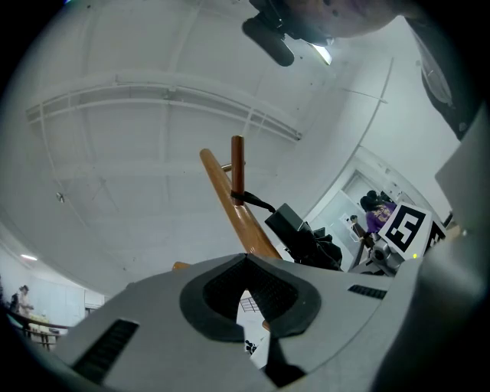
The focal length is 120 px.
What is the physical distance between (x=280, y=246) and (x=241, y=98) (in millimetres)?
4218

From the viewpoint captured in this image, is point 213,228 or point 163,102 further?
point 213,228

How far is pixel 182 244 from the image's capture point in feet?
11.463

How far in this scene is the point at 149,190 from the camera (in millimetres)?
2018

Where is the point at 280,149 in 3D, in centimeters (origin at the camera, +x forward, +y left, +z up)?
(271.0, -89.3, 121.6)

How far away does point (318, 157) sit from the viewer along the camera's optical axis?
2.327 m

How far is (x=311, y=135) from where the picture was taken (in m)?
2.393

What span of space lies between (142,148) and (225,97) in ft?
5.181

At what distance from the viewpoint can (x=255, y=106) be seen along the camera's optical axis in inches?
65.42

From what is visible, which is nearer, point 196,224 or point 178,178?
point 178,178

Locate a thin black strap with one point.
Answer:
(257, 201)

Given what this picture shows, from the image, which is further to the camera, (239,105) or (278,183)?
(278,183)

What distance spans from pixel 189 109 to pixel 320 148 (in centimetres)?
272.2

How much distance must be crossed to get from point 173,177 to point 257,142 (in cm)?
187.7

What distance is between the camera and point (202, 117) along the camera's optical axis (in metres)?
1.607

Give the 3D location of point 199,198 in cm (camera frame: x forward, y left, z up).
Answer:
(275.1, 112.7, -3.6)

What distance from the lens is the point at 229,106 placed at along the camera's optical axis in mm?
1545

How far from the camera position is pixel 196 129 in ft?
5.610
